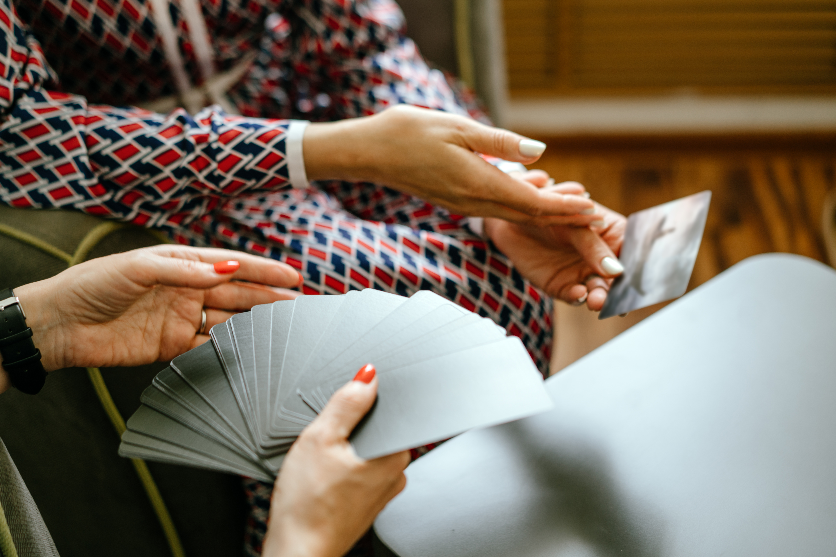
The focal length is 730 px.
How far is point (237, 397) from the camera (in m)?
0.43
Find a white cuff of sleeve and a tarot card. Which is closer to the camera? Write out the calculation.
White cuff of sleeve: pixel (296, 154), depth ≈ 57.0 cm
Tarot card: pixel (450, 398), depth ≈ 39.8 cm
Depths: 39.8 < 57.0
Closer: tarot card
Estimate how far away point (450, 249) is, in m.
0.61
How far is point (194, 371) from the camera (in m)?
0.45
